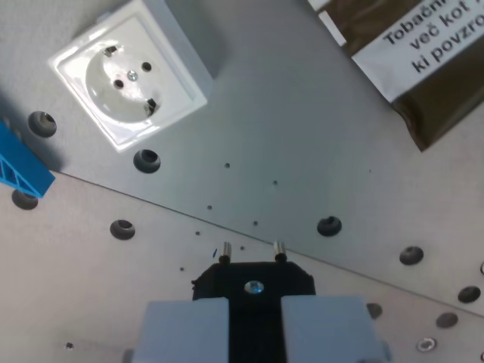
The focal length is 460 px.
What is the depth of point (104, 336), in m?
0.385
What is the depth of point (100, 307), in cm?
37.0
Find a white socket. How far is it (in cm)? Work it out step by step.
Location: (133, 69)
Edge pixels: (82, 105), (187, 40)
Size in pixels = sqrt((187 - 82)**2 + (105 - 40)**2) = 123 px
Actual size ~ 7.1 cm
Distance = focal length * actual size / size in pixels = 460 * 7.1 / 123 = 26.6 cm
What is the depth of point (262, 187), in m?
0.322
